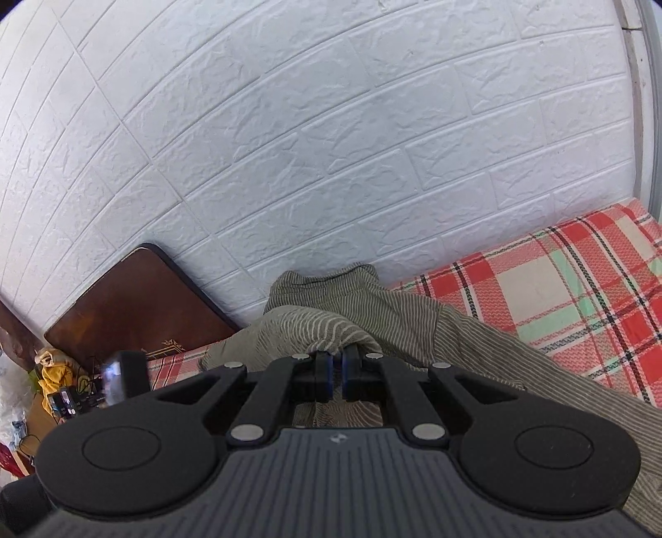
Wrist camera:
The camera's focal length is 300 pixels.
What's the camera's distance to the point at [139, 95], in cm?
27.8 cm.
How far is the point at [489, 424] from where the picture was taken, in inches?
2.0 in.
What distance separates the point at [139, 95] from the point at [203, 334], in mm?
437 mm.
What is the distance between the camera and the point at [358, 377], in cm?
8.9 cm.
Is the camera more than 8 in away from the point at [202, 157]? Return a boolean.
True
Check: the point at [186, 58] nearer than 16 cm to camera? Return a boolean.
False
